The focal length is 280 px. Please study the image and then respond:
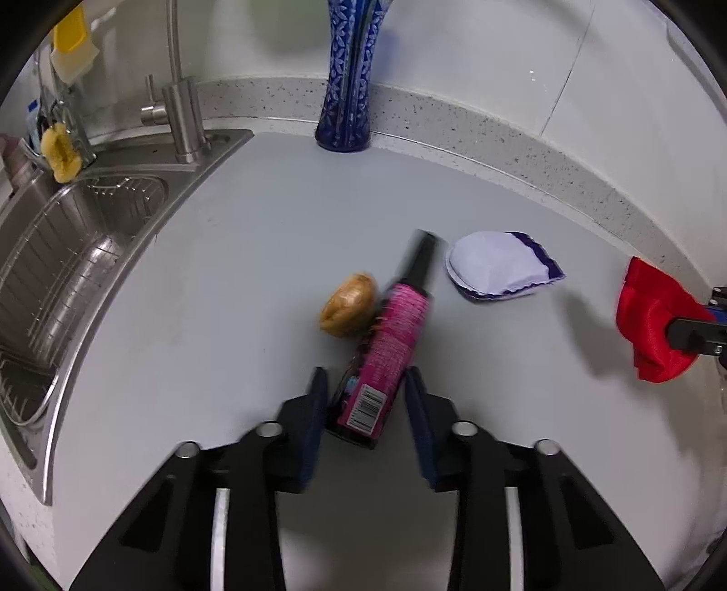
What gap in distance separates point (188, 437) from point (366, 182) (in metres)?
0.220

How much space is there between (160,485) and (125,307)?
14.1 cm

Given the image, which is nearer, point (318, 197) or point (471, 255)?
point (471, 255)

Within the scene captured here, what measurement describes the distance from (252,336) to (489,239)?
158 millimetres

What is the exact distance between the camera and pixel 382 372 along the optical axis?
0.115 metres

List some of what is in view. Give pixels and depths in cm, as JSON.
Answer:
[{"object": "nut", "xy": [348, 303], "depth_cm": 13.8}]

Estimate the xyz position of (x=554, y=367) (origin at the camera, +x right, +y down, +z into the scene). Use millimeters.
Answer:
(126, 40, 153)

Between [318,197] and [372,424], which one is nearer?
[372,424]

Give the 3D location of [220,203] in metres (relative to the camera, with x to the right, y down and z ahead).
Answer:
(-0.113, -0.081, 0.186)

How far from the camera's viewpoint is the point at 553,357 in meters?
0.157

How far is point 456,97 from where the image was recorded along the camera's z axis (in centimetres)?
22.1

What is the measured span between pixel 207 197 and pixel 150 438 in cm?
18.1

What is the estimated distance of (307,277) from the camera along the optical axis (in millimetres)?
161

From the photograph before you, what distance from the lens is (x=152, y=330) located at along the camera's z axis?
0.129m

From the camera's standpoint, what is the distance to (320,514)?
10.0 centimetres

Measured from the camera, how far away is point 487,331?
0.160 metres

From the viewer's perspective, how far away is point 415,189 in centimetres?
22.0

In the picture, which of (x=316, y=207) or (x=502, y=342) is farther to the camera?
(x=316, y=207)
